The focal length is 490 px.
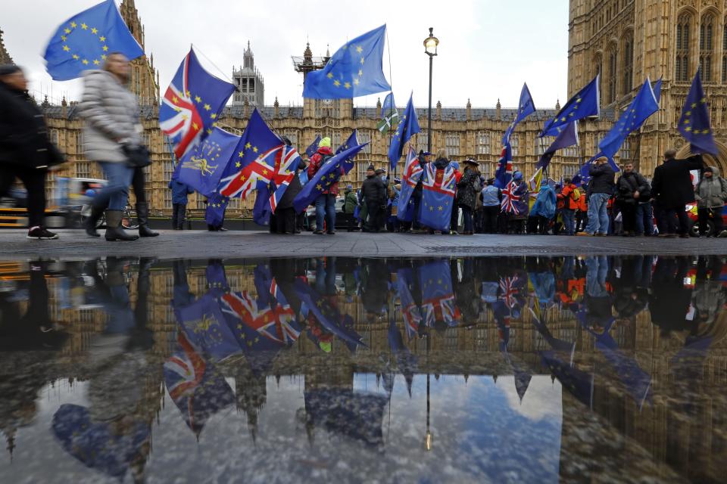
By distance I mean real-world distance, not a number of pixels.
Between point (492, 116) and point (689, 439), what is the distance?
44.5 m

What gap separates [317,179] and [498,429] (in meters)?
7.29

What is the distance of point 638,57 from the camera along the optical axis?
130 feet

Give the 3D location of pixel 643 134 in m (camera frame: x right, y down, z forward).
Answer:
(21.70, -8.37, 38.28)

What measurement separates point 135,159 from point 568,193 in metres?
9.37

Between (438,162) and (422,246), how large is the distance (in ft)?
13.4

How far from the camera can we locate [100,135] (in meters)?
4.15

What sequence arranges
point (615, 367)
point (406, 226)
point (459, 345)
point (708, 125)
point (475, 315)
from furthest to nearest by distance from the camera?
point (406, 226) → point (708, 125) → point (475, 315) → point (459, 345) → point (615, 367)

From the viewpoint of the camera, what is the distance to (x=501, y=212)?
12.4m

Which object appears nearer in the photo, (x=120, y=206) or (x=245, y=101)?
(x=120, y=206)

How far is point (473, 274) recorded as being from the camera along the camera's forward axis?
2779 millimetres

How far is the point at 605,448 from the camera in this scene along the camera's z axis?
0.67m

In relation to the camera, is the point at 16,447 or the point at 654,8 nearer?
the point at 16,447

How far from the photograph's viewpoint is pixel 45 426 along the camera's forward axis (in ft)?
2.39

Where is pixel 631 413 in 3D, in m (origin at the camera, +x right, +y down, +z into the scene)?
(0.43, 0.27, 0.79)

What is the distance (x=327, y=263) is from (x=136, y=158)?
216 centimetres

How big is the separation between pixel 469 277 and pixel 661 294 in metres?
0.90

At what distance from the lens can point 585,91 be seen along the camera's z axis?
9.49 m

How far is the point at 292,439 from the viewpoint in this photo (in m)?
0.70

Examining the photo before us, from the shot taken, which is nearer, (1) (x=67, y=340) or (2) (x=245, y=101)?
(1) (x=67, y=340)

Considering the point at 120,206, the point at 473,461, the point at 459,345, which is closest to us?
the point at 473,461

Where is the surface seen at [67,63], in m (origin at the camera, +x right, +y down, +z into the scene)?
(-3.98, -2.40, 6.63)

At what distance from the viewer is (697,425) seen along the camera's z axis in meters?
0.75
